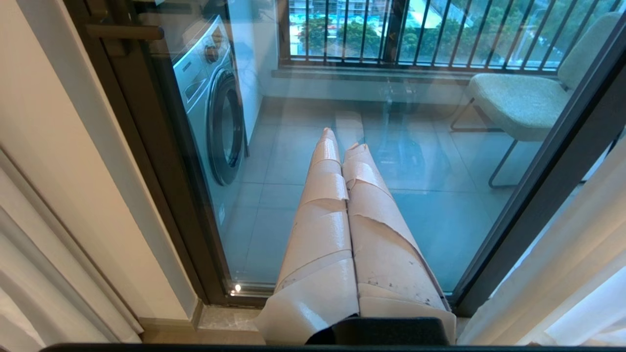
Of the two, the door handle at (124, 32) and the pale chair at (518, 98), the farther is the pale chair.
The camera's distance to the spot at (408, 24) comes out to 20.7 in.
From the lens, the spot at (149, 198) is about 29.4 in away.
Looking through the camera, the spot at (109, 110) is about 23.1 in away.
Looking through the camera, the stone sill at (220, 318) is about 46.1 in away.
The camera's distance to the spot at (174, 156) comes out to 26.4 in.
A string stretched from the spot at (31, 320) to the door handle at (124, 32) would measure 23.2 in.
